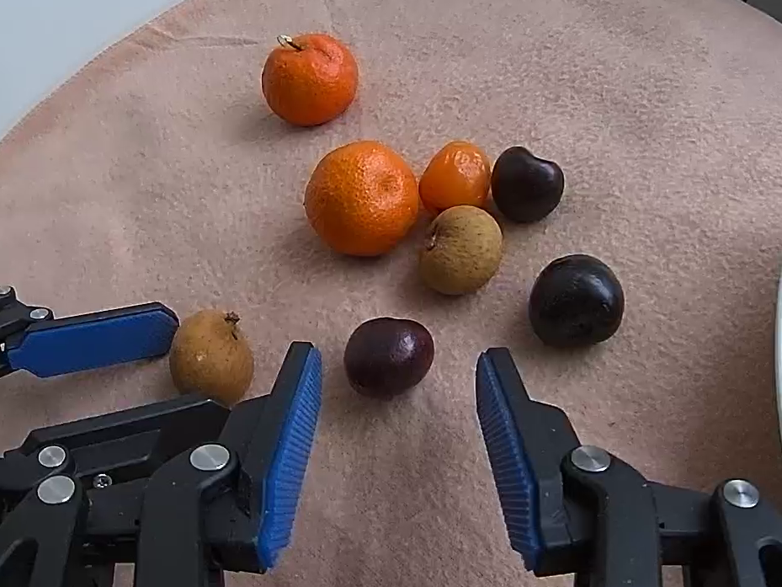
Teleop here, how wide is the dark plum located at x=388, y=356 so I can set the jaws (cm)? About 2.3cm.
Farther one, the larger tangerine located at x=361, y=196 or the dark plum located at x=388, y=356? Probably the larger tangerine.
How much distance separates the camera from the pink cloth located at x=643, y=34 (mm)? Looks like 214mm.
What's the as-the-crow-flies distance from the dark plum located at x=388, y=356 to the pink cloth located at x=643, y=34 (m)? roughly 0.193m
